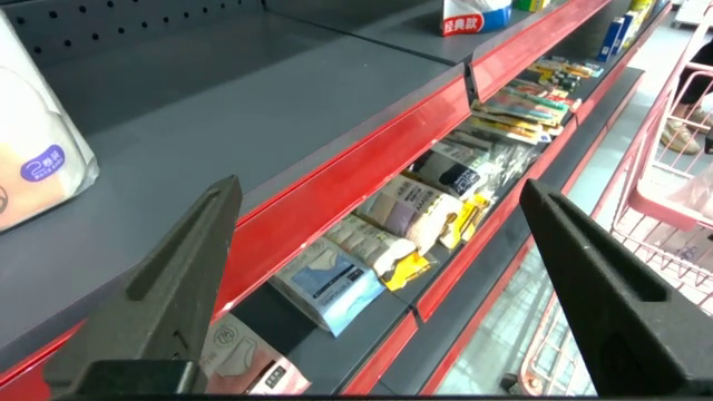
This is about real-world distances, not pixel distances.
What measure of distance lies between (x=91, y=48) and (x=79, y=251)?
30.3 centimetres

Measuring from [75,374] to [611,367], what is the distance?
0.372ft

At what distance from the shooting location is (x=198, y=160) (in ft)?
0.800

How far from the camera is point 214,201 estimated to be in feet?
0.386

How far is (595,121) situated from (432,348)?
1427 millimetres

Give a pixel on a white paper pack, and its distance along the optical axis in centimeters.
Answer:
[32,145], 19.2 centimeters

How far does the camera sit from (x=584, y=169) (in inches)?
67.15

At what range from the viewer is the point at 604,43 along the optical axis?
4.522 ft

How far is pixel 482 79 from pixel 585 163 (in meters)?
1.514

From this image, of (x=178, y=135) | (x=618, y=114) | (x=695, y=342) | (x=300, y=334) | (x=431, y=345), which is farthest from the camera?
(x=618, y=114)

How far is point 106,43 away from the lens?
0.390 m

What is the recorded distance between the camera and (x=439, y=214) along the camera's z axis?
713 millimetres

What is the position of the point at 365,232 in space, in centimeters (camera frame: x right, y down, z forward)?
(1.8, 5.2, 72.3)

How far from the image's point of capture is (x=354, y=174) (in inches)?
10.33

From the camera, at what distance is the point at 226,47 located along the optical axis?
40.3cm

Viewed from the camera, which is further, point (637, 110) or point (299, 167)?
point (637, 110)

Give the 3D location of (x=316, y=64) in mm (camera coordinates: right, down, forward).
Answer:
(-39, -139, 357)
